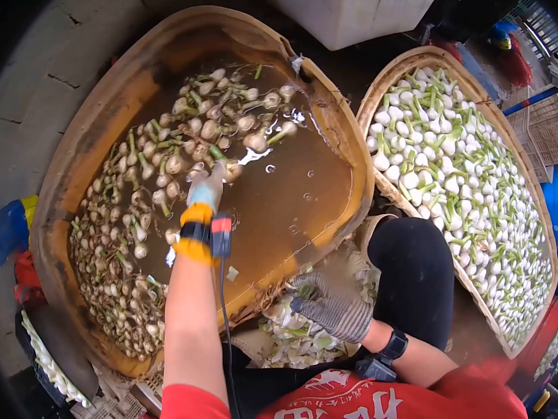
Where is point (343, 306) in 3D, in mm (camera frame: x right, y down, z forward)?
(83, 126, 251)

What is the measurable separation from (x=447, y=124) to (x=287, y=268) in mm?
636

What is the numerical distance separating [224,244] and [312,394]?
0.272 meters

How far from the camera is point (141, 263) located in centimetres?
54.0

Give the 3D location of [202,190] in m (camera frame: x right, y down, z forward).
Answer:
(-0.145, -0.037, 0.389)

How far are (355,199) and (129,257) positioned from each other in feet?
2.222

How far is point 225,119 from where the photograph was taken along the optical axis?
0.518m

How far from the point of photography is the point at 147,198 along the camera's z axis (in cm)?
54.5

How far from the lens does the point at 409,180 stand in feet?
1.620

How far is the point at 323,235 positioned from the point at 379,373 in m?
0.319

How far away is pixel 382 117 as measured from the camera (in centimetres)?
50.3

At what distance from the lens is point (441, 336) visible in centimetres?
25.3

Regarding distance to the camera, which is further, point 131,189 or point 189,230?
point 131,189

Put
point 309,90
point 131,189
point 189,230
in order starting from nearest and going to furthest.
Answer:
point 189,230 < point 309,90 < point 131,189

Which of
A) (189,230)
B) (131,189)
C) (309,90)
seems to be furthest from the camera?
(131,189)

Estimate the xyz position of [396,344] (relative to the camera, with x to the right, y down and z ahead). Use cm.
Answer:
(16.6, 19.2, 22.9)

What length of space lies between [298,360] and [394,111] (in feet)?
2.812

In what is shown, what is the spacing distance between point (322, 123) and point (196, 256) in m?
0.388

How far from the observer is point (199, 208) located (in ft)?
1.180

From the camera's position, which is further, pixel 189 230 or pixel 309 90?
pixel 309 90

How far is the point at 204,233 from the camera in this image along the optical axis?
33.9cm

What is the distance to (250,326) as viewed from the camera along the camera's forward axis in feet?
1.843
